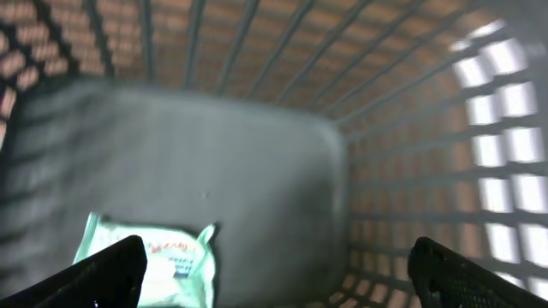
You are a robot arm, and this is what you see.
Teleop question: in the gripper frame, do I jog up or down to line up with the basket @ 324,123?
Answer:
down
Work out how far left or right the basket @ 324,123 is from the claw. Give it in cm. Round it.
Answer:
right 7 cm
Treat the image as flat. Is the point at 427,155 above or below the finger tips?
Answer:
above
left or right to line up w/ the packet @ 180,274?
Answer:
left
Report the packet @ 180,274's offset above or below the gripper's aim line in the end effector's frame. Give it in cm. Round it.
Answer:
down 14 cm
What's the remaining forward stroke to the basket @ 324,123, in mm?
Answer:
about 285 mm
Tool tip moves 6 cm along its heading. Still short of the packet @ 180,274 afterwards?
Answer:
yes
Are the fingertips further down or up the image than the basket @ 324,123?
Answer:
down
